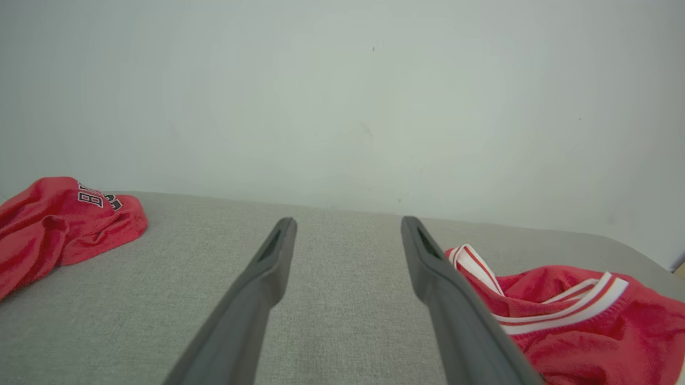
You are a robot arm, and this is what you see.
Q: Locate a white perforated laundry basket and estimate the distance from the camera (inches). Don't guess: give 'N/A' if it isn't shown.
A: N/A
Q: Depth comparison between pixel (389,98) and pixel (294,303): which is farther?
A: pixel (389,98)
Q: Do you have the garment in sight?
A: yes
